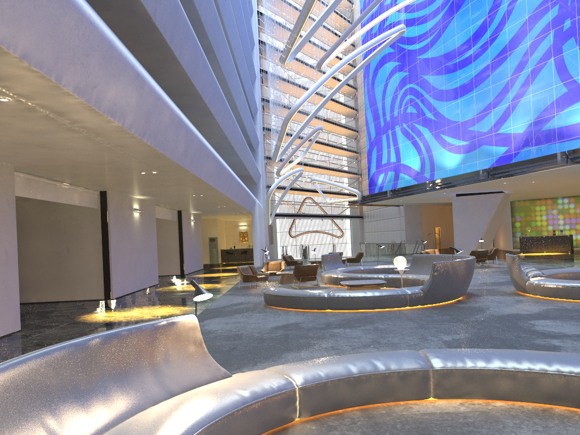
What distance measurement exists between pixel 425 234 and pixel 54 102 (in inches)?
1701

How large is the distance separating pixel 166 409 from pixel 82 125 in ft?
16.9

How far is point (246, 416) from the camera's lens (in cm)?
395

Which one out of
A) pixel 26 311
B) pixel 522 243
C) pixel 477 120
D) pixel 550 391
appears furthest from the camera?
pixel 522 243

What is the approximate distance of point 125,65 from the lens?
6867 millimetres

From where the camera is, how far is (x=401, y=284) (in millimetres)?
14683

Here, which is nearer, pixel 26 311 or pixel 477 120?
pixel 26 311

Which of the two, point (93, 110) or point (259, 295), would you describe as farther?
point (259, 295)

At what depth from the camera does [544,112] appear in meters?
23.7

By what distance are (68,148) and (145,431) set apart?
7.10 m

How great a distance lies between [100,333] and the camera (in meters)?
3.81

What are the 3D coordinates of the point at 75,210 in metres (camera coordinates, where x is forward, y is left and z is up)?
(15.86, 6.79, 0.75)

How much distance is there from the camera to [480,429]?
413 centimetres

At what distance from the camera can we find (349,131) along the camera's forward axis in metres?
59.2

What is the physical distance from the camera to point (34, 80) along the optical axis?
5349 mm

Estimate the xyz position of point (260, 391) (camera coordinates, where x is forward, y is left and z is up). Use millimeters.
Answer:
(4178, 247, -1302)

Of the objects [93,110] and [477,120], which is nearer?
[93,110]

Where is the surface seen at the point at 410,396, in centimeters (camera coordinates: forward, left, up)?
(477, -115, -153)

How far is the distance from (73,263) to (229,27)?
1305 cm

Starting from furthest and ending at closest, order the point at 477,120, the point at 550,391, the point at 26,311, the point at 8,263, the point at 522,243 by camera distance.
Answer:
the point at 522,243 > the point at 477,120 > the point at 26,311 > the point at 8,263 > the point at 550,391

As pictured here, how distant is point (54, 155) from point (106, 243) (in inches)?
258

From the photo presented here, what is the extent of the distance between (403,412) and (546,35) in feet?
79.5

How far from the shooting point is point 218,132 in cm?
2336
